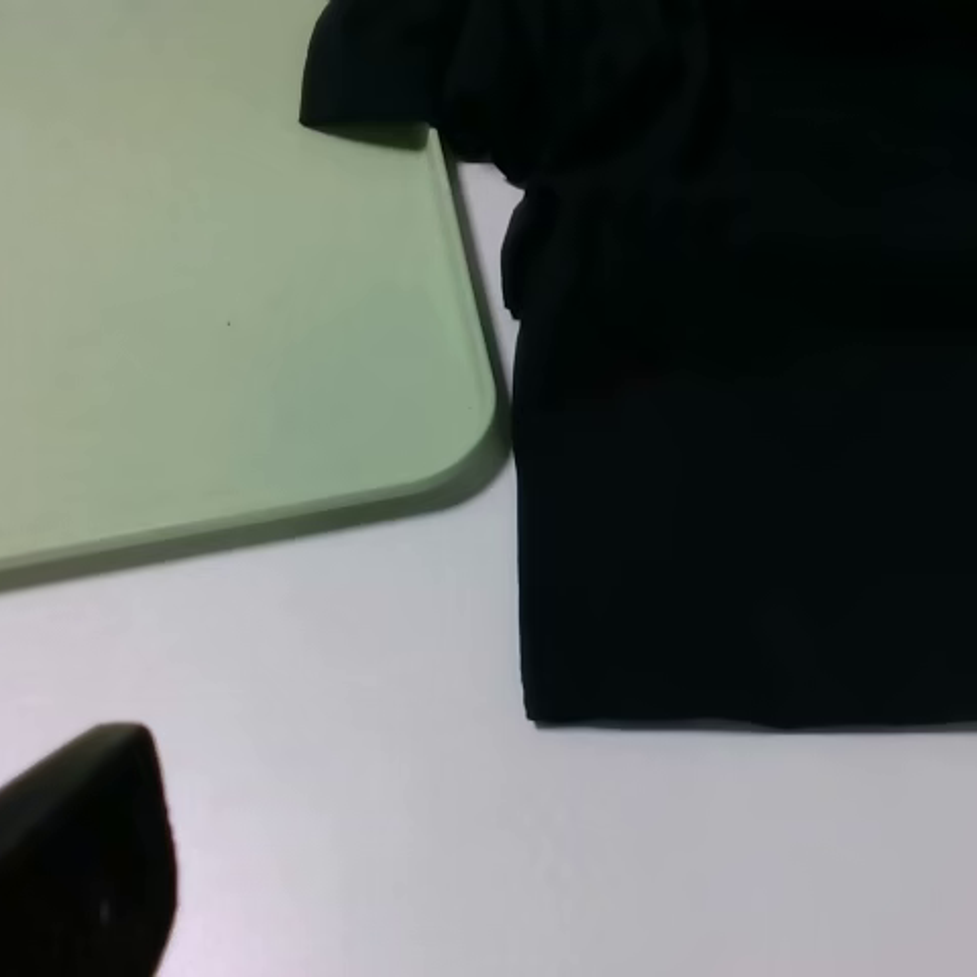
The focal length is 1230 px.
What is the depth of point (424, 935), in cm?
34.1
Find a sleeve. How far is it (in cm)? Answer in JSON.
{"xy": [532, 86], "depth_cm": 49.8}
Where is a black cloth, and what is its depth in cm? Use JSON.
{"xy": [890, 285], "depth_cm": 44.7}
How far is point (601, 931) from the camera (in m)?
0.342
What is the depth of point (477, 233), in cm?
46.9
